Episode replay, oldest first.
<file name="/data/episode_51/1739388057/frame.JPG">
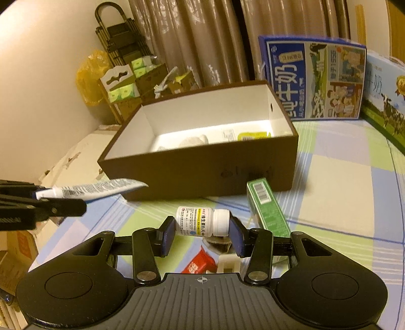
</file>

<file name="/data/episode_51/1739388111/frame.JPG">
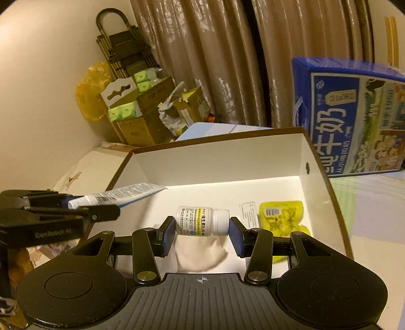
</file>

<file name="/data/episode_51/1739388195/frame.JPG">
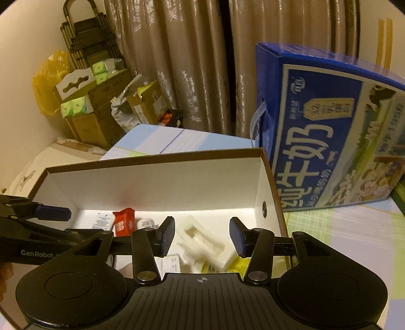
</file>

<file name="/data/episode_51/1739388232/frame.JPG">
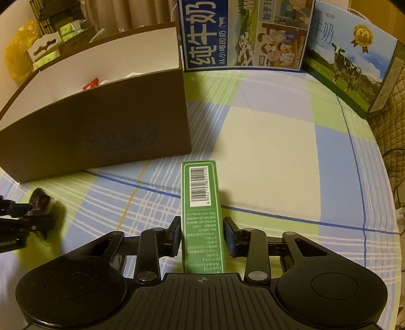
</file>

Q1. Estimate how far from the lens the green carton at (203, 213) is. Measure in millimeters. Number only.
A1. 125

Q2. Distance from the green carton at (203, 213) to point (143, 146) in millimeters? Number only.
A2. 131

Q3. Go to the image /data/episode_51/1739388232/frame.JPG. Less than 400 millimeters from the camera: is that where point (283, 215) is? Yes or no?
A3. Yes

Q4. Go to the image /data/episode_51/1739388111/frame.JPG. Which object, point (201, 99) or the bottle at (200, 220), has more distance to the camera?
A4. point (201, 99)

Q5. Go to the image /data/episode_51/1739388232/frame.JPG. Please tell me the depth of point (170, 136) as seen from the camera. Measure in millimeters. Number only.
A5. 210

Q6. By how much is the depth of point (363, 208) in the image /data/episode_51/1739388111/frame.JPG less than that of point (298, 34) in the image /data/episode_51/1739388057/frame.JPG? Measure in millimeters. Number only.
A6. 683

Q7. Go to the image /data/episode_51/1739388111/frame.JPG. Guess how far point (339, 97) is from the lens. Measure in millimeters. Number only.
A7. 217

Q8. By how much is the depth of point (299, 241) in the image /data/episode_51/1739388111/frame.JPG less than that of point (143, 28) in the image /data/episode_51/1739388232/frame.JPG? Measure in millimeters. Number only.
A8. 194

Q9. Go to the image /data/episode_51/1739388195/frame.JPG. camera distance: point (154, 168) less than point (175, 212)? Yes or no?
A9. Yes

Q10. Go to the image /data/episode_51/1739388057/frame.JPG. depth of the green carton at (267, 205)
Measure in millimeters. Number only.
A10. 243

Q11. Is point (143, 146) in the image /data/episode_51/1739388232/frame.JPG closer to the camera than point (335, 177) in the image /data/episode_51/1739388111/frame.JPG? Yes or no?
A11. Yes

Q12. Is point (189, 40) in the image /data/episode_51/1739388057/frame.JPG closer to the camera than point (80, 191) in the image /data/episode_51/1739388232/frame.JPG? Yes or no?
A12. No

